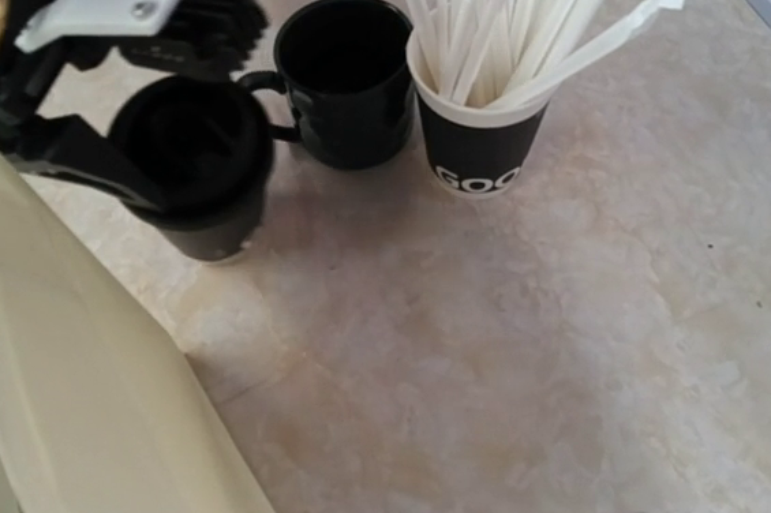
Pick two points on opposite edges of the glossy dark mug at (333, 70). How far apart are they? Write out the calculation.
Actual size ~ 10.9 cm
Edges: (282, 28), (410, 134)
Apparent size = sqrt((410 - 282)**2 + (134 - 28)**2) = 166 px
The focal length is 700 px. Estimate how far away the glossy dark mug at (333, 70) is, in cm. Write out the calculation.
Distance = focal length * actual size / apparent size = 700 * 10.9 / 166 = 46.0 cm
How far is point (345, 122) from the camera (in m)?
0.422
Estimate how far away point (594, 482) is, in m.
0.360
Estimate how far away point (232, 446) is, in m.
0.378
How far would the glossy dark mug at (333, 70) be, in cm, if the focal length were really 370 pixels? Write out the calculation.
Distance = focal length * actual size / apparent size = 370 * 10.9 / 166 = 24.3 cm
